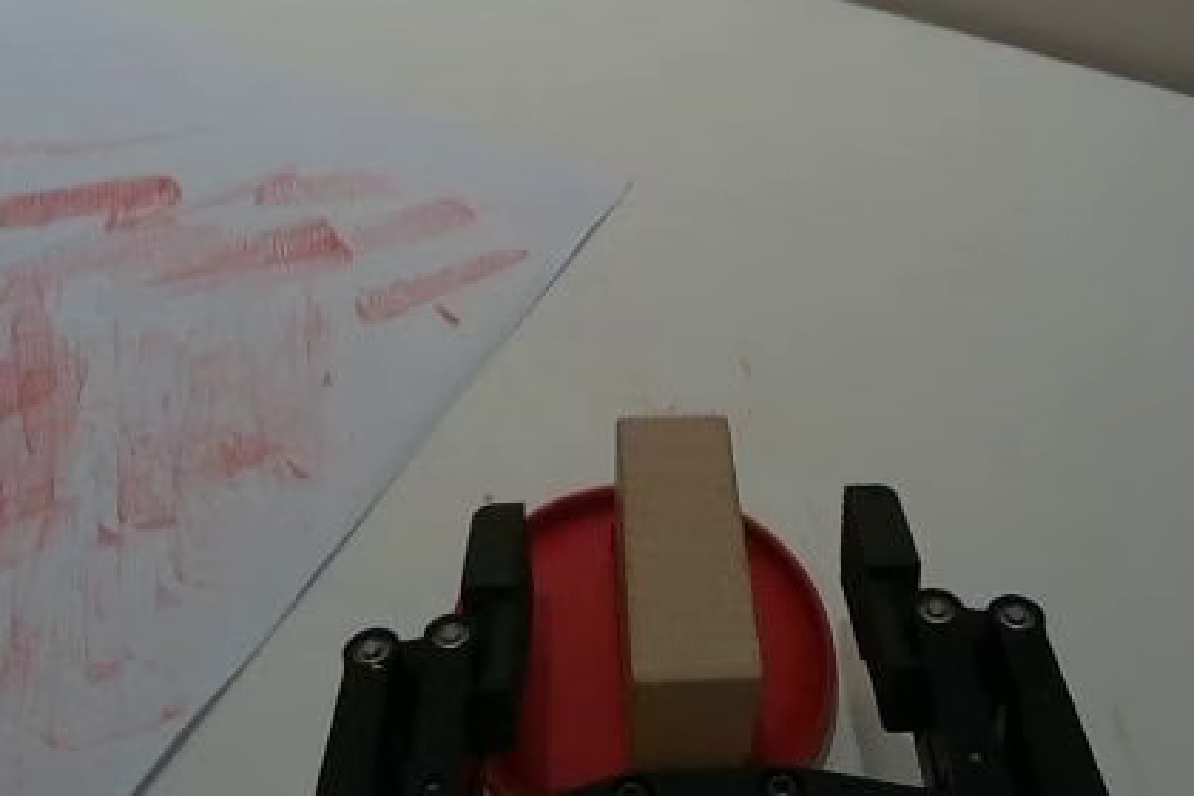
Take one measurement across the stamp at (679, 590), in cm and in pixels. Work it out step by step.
True size ≈ 1.7 cm
Endpoints: (624, 594), (748, 587)
Size in the image = √((748 - 624)² + (594 - 587)²) = 124 px
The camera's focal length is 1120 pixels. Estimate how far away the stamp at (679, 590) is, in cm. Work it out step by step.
Distance = focal length · true size / size in the image = 1120 · 1.7 / 124 = 15.4 cm
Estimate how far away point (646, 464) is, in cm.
16.5
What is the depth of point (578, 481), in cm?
23.1
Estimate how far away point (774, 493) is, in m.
0.235
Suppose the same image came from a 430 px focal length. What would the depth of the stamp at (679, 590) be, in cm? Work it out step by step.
Distance = focal length · true size / size in the image = 430 · 1.7 / 124 = 5.9 cm
